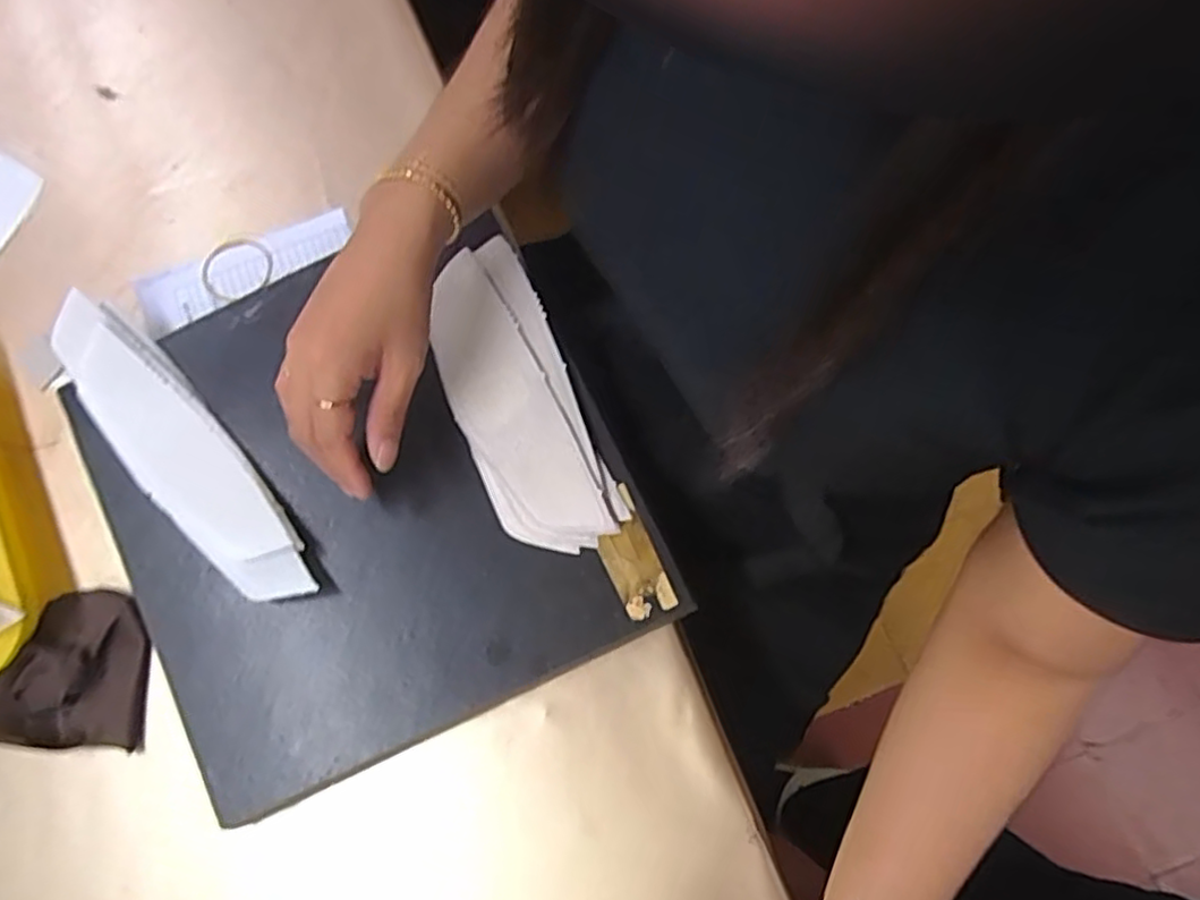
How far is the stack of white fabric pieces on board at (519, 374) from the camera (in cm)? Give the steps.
Edges: (451, 258), (583, 550)
True span ~ 19.8 cm
Span in the image = sqrt((583 - 451)**2 + (550 - 258)**2) = 320 px
Focal length ~ 740 px
Depth = focal length * true span / span in the image = 740 * 19.8 / 320 = 45.8 cm
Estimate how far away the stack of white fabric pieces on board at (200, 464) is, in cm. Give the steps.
Edges: (66, 294), (299, 597)
True span ~ 23.1 cm
Span in the image = sqrt((299 - 66)**2 + (597 - 294)**2) = 382 px
Depth = focal length * true span / span in the image = 740 * 23.1 / 382 = 44.7 cm
